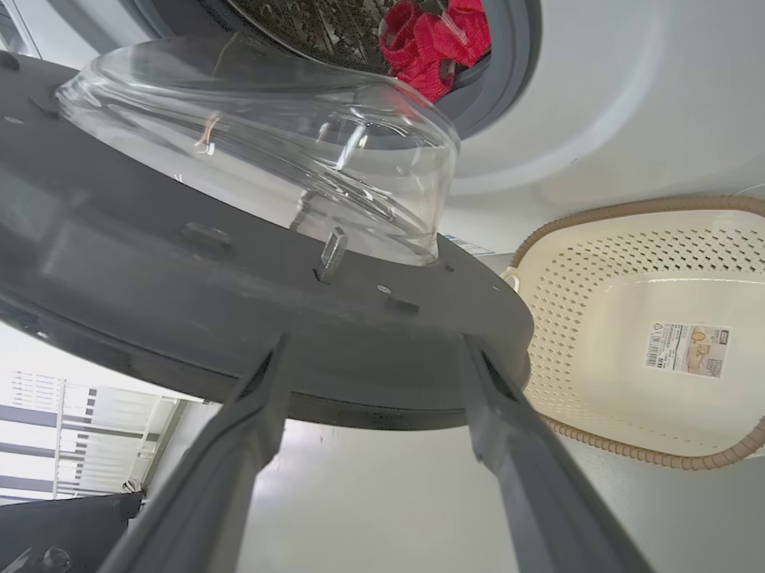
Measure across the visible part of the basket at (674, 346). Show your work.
Physical span ≈ 24.3 cm
Opposite edges: (647, 200), (697, 469)
Apparent span = √((697 − 647)² + (469 − 200)²) = 274 px
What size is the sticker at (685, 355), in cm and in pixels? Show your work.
Physical span ≈ 5.4 cm
Opposite edges: (683, 373), (690, 324)
Apparent span = √((690 − 683)² + (373 − 324)²) = 49 px
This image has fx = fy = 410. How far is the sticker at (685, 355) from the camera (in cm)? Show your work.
Distance from the camera = focal length × physical span / apparent span = 410 × 5.4 / 49 = 45.2 cm
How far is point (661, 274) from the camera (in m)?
0.489
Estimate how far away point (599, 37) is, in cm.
24.7
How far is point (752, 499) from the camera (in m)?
0.363
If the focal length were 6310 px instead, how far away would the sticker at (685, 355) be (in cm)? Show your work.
Distance from the camera = focal length × physical span / apparent span = 6310 × 5.4 / 49 = 695.4 cm
